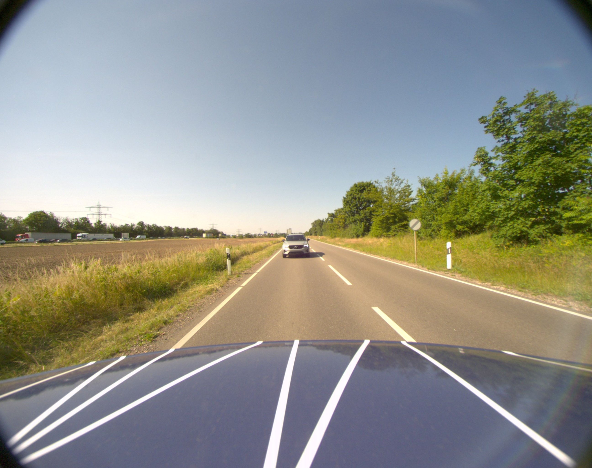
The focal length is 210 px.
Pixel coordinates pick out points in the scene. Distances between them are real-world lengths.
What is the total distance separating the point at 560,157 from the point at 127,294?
14857 mm

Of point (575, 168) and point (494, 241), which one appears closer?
point (575, 168)

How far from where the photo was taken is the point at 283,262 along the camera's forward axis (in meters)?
12.6

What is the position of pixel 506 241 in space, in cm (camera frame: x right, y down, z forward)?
(915, 23, 908)

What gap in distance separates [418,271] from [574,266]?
13.7 ft

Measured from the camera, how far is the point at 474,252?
9697mm

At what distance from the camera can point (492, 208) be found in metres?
9.23

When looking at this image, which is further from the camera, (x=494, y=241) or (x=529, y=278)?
(x=494, y=241)

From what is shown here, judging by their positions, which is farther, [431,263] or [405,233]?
[405,233]

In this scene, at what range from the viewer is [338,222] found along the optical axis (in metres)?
45.3

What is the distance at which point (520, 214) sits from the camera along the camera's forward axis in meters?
8.95

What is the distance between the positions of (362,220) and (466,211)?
665 inches

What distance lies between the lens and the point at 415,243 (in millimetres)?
15645

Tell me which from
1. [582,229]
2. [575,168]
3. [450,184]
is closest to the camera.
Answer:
[575,168]

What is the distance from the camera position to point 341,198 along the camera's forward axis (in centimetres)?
3172

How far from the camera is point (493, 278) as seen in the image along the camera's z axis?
647cm

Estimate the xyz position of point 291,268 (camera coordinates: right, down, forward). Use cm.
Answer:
(-28, 159, 1020)

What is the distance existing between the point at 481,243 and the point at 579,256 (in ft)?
12.9

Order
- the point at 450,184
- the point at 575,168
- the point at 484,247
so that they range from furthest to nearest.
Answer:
the point at 450,184 → the point at 484,247 → the point at 575,168

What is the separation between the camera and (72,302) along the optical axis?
13.4ft

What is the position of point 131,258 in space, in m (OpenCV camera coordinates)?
(-14.43, 1.90, 18.11)

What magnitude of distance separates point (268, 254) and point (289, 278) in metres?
10.0

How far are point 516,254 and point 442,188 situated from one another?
7552mm
